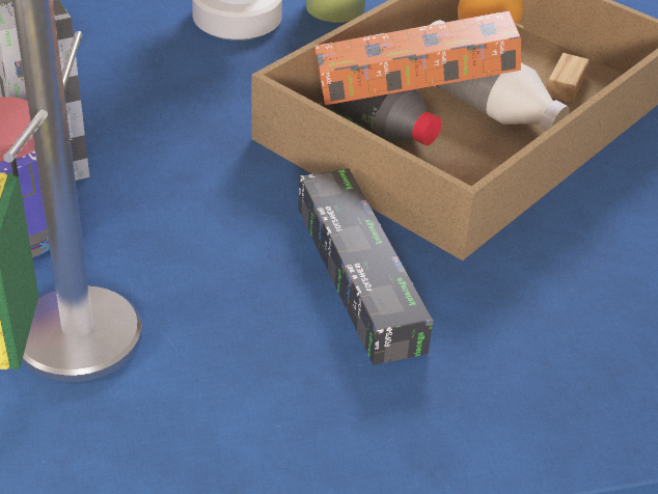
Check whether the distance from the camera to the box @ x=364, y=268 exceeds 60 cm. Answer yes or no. yes
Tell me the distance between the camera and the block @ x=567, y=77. Approximately 120.2 cm.
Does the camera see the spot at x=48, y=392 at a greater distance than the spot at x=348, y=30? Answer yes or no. no
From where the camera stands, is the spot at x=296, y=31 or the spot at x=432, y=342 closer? Looks like the spot at x=432, y=342.
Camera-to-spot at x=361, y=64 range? The depth is 107.0 cm.
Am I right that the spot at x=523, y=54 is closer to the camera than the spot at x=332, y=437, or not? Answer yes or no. no
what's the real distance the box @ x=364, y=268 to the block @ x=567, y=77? It's about 39.6 cm.
